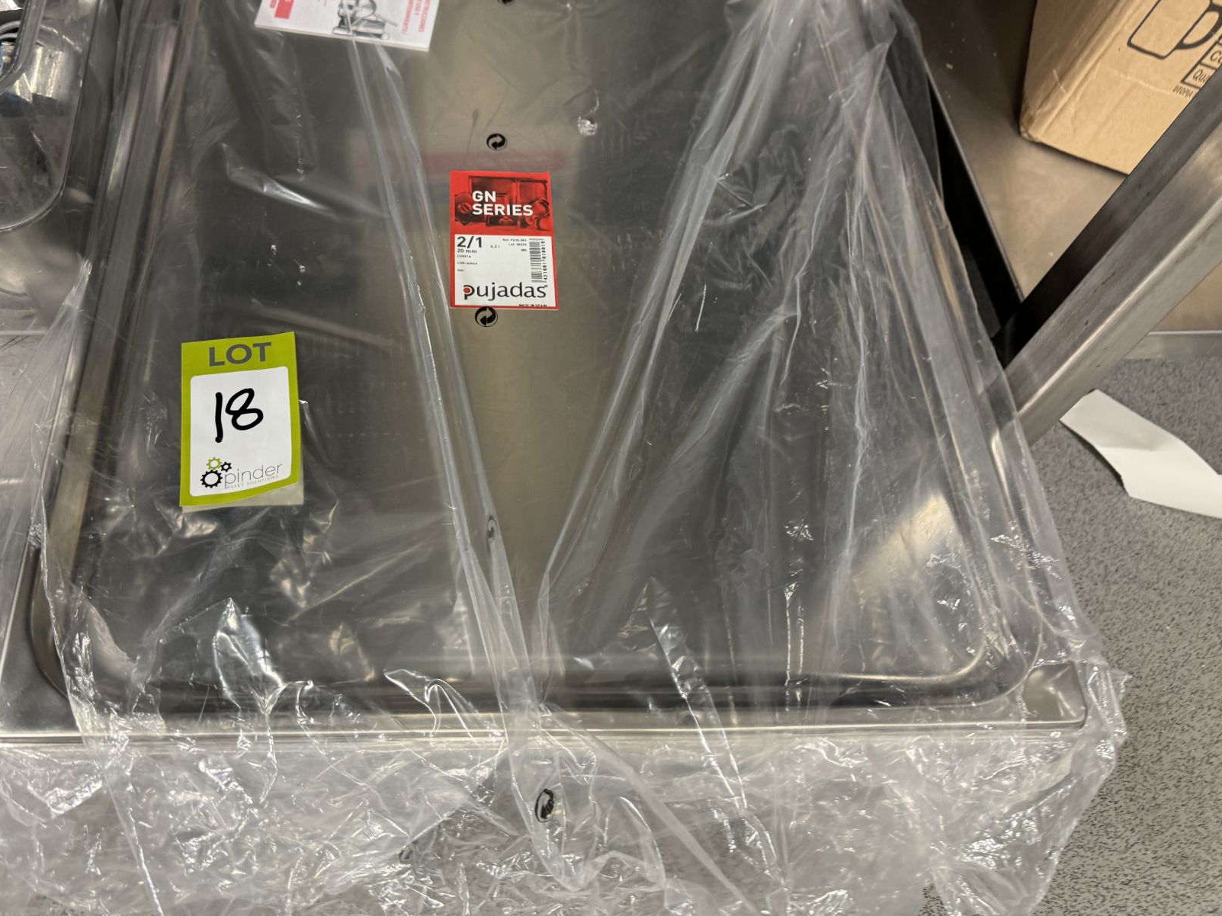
Distance of the warning label sticker at (347, 11) from the lens?
99.4 cm.
Distance, the stainless steel tray at (362, 330) to the red gn series label at (502, 240)?
About 11.0 cm apart.
Does the red gn series label fall at a range of less than 200 cm from the camera? Yes or no?
yes
how far away is the stainless steel tray from the camera in this shot
About 86.6 cm from the camera.
